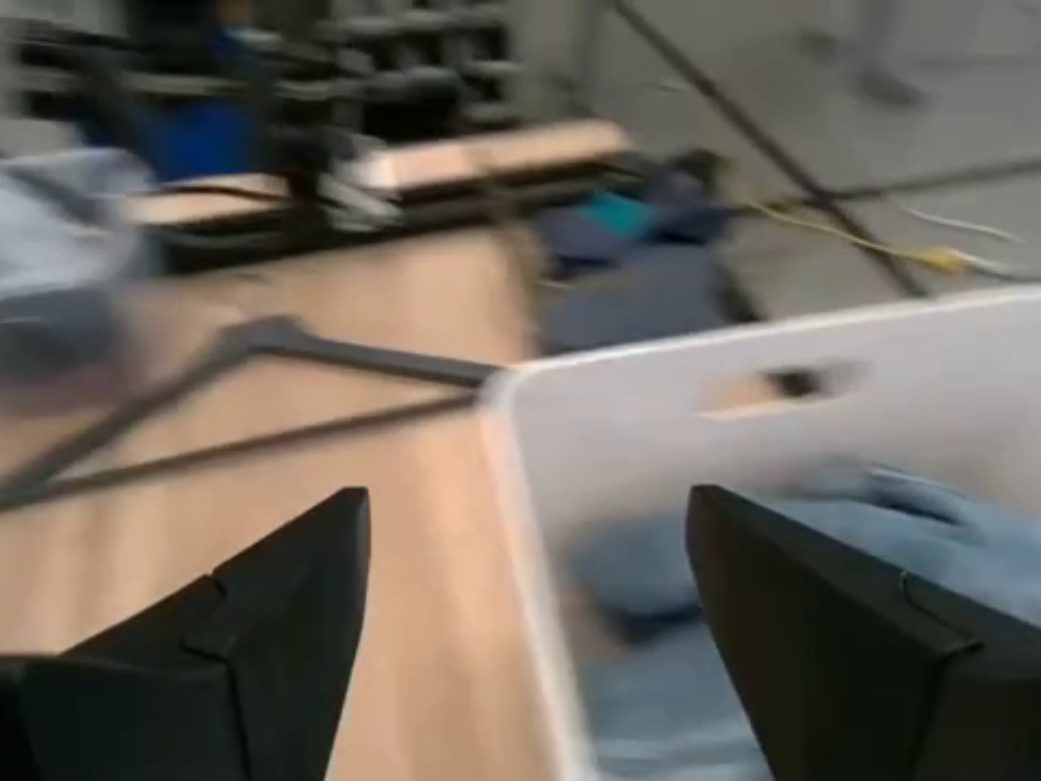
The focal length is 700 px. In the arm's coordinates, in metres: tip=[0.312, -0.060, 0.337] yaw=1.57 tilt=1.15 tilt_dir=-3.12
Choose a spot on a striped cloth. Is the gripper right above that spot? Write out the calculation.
Striped cloth: pixel (935, 541)
Going straight down, the gripper lands: below the image
Error right in the image: about 0.211 m
Error up in the image: about 0.126 m
Image right, in the arm's axes = (cos(yaw), sin(yaw)) = (cos(1.57), sin(1.57)) = (0.001, 1.000)
Image up, in the arm's axes = (-sin(yaw), cos(yaw)) = (-1.000, 0.001)
Move = error right * image right + error up * image up = 0.211 * (0.001, 1.000) + 0.126 * (-1.000, 0.001) = (-0.126, 0.211) m
New position = tip + move = (0.312, -0.060) + (-0.126, 0.211) = (0.186, 0.151) m
Distance to move = sqrt((-0.126)^2 + 0.211^2) = 0.246 m
Lined up (within 0.02 m)? 0.246 >= 0.02, so no
